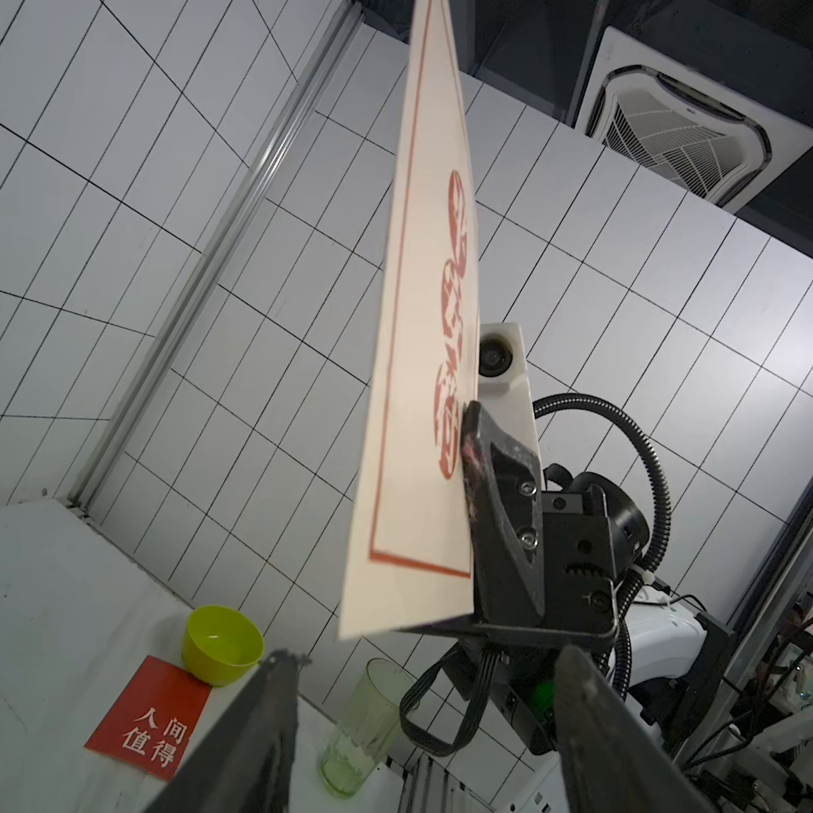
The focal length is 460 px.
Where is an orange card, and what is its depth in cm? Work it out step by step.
Pixel: (147, 726)
Edge pixels: (128, 762), (171, 665)
Size in the image = √((171 − 128)² + (762 − 665)²) = 106 px
Real size ≈ 11.9 cm
Distance = focal length × real size ÷ size in the image = 460 × 11.9 ÷ 106 = 51.6 cm
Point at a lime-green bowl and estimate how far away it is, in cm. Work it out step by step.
Pixel: (223, 639)
Edge pixels: (190, 671), (245, 616)
Size in the image = √((245 − 190)² + (671 − 616)²) = 78 px
Real size ≈ 11.0 cm
Distance = focal length × real size ÷ size in the image = 460 × 11.0 ÷ 78 = 64.9 cm
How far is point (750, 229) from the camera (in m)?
0.707
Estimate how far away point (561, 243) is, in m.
0.742
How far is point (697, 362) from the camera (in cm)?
70.8
